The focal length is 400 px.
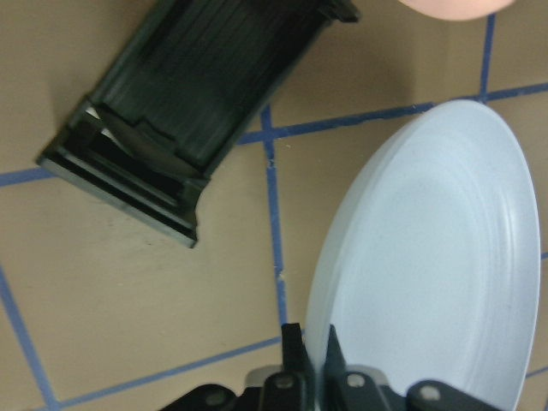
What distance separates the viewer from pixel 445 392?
0.10 metres

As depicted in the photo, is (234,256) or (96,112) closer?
(96,112)

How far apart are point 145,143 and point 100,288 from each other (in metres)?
0.15

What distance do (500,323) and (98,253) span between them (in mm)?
312

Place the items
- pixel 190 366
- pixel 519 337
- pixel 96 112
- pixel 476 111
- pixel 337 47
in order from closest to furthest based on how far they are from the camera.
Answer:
pixel 476 111 < pixel 519 337 < pixel 96 112 < pixel 337 47 < pixel 190 366

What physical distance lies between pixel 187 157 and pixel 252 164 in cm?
6.3

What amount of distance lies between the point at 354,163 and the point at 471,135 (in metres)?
0.21

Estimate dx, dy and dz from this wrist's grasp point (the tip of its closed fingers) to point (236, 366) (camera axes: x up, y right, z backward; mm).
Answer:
(-123, -57, -289)

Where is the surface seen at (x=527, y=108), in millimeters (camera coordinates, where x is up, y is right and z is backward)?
(112, 285, -449)

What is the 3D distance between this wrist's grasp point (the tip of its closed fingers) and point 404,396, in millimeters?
55

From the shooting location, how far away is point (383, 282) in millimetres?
186

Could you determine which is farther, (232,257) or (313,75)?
(232,257)

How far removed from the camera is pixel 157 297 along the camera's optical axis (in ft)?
1.26

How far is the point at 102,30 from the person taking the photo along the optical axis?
0.28 meters

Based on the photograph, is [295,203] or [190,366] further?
[190,366]

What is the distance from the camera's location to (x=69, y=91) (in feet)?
0.96

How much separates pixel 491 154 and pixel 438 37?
0.22m

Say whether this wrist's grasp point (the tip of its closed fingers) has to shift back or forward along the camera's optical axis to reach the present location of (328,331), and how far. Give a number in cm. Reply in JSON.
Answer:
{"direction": "back", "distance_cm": 2.3}

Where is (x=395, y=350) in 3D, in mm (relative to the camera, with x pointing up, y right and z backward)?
(-74, 61, -204)

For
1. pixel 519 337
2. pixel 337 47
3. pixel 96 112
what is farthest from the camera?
pixel 337 47

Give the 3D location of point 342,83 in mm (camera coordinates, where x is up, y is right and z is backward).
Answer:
(114, 61, -366)

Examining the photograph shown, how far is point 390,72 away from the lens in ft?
1.24

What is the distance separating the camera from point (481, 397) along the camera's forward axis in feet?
0.73

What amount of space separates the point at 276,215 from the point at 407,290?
0.21 m

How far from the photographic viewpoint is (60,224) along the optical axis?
32.9cm

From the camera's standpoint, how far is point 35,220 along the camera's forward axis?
322 mm

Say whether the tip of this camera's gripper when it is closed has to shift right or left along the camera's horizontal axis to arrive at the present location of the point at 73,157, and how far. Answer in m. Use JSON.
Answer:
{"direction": "left", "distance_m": 0.152}
